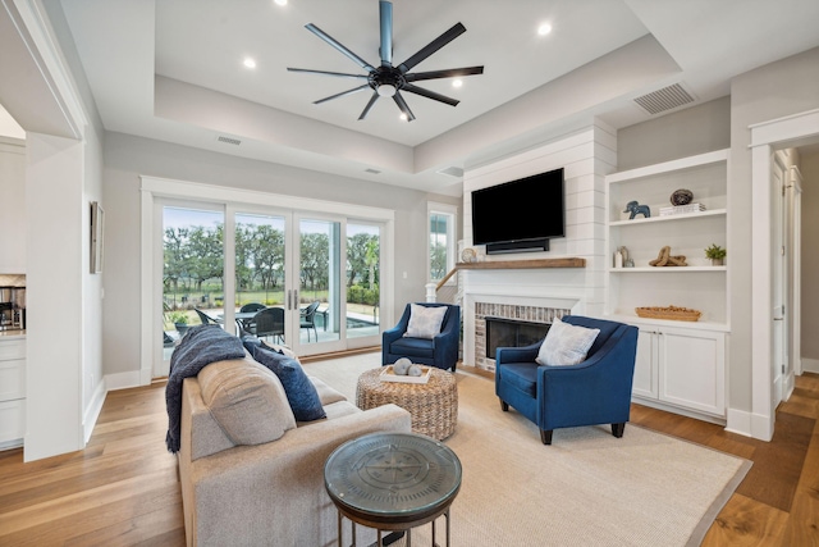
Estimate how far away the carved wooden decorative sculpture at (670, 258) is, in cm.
340.6
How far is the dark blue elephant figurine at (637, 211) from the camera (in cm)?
364.2
